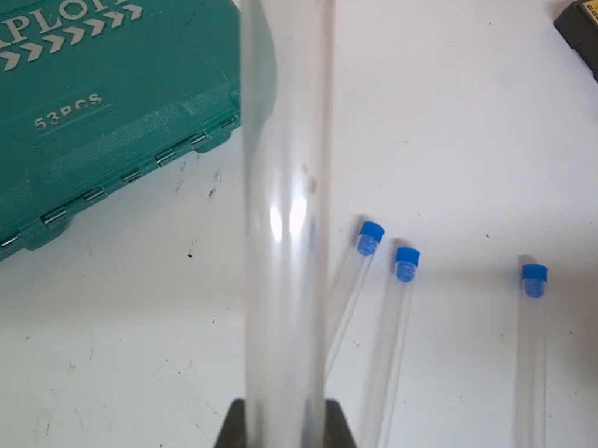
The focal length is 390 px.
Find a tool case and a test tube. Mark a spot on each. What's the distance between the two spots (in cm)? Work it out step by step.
Tool case: pixel (11, 81), depth ≈ 23.2 cm
Test tube: pixel (355, 266), depth ≈ 28.0 cm
Offset across the image ≈ 23.9 cm
Depth offset = 28.0 − 23.2 = 4.8 cm
Straight-line distance = √(offset across the image² + depth offset²) = √(23.9² + 4.8²) = 24.4 cm
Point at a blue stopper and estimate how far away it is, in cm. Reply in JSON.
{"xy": [406, 254], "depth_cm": 28.0}
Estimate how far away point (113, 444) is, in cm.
22.1
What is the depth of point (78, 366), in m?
0.232
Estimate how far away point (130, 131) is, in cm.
23.4
